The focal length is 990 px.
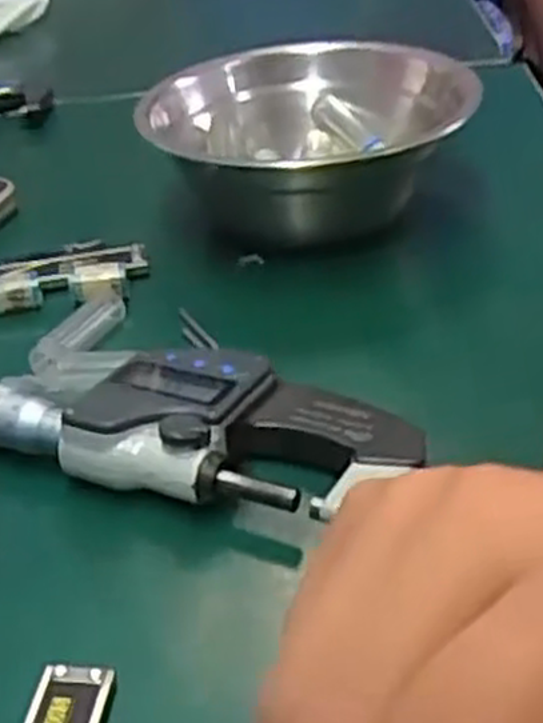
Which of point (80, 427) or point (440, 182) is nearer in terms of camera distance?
point (80, 427)

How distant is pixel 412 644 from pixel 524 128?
379mm

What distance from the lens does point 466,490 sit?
154mm

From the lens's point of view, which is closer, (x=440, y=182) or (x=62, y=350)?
(x=62, y=350)

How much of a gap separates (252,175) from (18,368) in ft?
0.364

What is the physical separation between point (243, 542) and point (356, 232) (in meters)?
0.162

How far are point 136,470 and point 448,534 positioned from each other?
0.433 ft

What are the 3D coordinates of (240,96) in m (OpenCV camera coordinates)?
(-0.014, -0.113, 0.436)

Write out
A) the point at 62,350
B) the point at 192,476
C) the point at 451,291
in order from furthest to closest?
1. the point at 451,291
2. the point at 62,350
3. the point at 192,476

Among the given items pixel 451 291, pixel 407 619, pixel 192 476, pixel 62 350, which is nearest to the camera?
pixel 407 619

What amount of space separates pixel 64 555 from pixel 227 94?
23.5 centimetres

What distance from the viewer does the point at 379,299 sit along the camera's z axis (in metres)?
0.365

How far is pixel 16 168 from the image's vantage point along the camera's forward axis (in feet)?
1.682

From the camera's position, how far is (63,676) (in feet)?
0.714

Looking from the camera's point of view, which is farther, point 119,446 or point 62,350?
point 62,350

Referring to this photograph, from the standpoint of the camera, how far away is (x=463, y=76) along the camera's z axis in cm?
39.5

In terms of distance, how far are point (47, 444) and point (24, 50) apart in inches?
18.30

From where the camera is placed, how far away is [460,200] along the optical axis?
0.418 meters

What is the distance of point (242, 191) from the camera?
14.09 inches

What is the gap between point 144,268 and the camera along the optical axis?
377mm

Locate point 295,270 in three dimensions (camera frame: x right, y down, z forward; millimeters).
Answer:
(9, -34, 382)

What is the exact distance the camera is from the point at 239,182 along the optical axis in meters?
0.353

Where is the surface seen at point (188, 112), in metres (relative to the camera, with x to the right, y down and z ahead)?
(-0.035, -0.104, 0.425)
